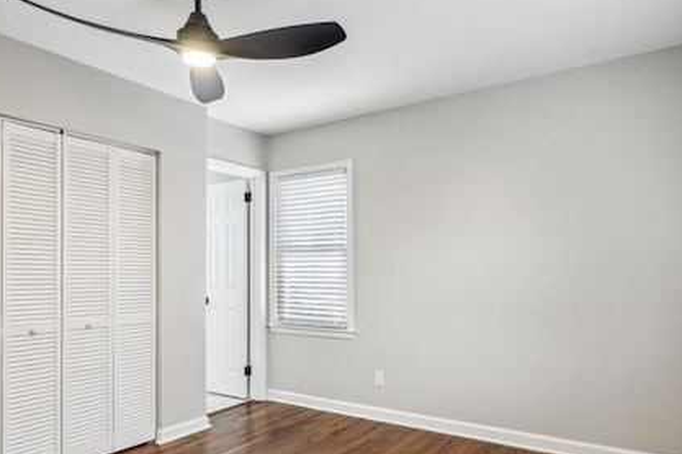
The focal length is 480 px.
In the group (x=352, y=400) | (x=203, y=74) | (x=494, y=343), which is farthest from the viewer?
(x=352, y=400)

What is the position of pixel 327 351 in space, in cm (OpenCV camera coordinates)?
(-11, 113, 428)

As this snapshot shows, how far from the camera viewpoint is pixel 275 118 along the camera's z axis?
431 centimetres

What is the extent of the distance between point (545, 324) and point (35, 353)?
321 centimetres

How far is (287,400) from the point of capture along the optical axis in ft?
14.8

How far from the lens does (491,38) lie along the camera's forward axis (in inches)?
110

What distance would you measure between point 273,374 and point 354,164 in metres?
2.15

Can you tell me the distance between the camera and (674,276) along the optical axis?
272 cm

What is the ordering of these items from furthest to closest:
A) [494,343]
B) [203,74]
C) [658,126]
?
[494,343] > [658,126] > [203,74]

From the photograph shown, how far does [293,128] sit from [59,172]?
203 centimetres

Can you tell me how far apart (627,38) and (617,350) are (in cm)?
187

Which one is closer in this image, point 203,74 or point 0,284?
point 203,74

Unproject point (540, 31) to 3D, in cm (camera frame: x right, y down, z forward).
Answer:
(113, -109, 271)

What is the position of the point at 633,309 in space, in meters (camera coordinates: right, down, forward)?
(1.81, 0.51, 2.84)

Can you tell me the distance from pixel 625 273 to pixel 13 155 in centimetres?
374

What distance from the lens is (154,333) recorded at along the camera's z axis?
3617 mm

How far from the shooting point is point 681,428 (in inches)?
104

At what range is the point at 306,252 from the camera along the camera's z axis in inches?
177

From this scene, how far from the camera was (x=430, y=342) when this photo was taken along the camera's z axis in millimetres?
3689

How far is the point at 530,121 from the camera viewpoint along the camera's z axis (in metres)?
3.33

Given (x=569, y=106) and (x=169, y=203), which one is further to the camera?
(x=169, y=203)

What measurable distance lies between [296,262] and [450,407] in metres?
1.92
